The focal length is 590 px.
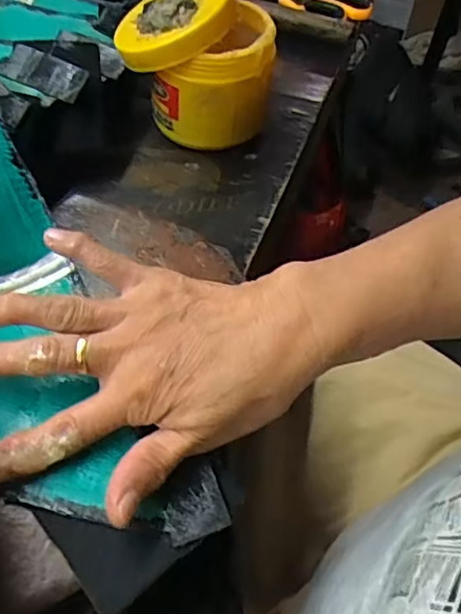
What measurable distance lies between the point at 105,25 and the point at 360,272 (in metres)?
0.374

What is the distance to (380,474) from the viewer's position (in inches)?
17.15

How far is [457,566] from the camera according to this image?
9.42 inches

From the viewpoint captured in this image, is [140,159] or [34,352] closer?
[34,352]

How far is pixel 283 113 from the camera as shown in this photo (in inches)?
19.85

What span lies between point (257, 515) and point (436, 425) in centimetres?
14.7

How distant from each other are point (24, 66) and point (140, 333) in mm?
257

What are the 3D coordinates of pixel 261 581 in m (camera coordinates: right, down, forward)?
(0.021, 0.196, 0.437)

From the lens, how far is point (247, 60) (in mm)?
407

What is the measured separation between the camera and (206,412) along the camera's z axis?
0.272 meters

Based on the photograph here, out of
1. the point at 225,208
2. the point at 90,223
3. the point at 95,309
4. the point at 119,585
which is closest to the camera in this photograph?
the point at 119,585

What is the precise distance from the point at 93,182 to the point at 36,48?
0.108m

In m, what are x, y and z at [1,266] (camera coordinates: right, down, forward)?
(-0.136, -0.024, 0.340)

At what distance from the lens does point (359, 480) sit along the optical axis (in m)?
0.439

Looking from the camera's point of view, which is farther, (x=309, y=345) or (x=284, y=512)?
(x=284, y=512)

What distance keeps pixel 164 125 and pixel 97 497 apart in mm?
297

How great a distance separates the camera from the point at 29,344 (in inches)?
11.11

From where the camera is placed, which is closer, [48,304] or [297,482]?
[48,304]

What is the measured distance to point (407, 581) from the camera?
0.259 meters

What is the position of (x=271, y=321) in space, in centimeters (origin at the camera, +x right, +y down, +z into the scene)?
(1.9, 0.6, 27.8)

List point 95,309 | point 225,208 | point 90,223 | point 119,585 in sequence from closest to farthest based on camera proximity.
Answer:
point 119,585, point 95,309, point 90,223, point 225,208

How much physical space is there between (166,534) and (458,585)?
121 mm

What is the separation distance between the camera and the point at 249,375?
0.272m
